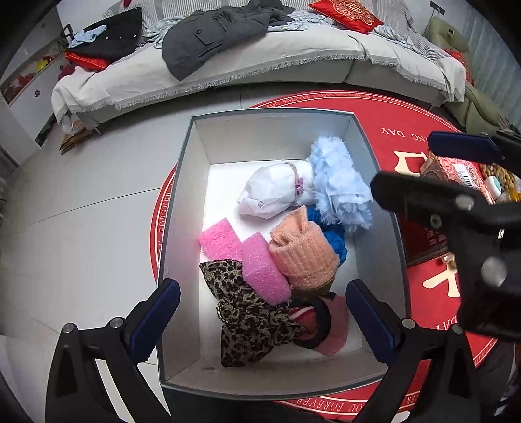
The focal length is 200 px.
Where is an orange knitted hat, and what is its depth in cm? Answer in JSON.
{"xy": [302, 251], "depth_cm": 15.9}
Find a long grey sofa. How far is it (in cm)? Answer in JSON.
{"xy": [261, 71], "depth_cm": 79.2}
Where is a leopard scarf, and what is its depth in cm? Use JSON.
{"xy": [247, 315], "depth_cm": 16.7}
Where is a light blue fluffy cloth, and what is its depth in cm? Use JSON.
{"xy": [339, 186], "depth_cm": 17.8}
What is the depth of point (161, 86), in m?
0.77
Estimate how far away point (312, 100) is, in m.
0.36
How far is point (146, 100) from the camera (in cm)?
82.1
